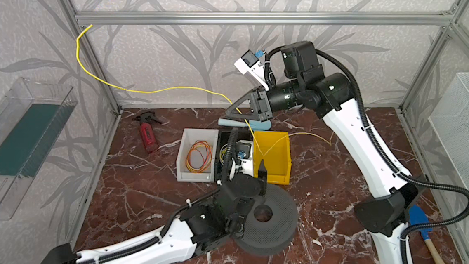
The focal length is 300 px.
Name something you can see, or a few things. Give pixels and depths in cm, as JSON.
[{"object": "grey perforated cable spool", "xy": [281, 227], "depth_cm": 84.7}, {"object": "orange and red cable coil", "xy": [198, 159], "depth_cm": 101.3}, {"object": "aluminium frame rail", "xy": [438, 20], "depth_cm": 96.9}, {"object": "white storage bin", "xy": [197, 155], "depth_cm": 101.5}]
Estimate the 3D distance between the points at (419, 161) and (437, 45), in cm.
40.4
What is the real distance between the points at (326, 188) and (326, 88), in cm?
52.3
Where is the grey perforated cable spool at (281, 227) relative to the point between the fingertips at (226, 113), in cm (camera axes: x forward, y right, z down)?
16.6, 14.3, 30.9
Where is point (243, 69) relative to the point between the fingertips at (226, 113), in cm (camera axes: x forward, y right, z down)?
-4.0, 3.9, -8.9
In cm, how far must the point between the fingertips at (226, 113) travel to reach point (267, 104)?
10.8
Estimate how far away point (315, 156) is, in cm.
108.6
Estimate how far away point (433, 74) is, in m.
1.11
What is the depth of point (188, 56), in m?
1.10
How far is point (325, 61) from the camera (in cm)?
112.8
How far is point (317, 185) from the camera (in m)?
1.01
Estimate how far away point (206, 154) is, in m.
1.01
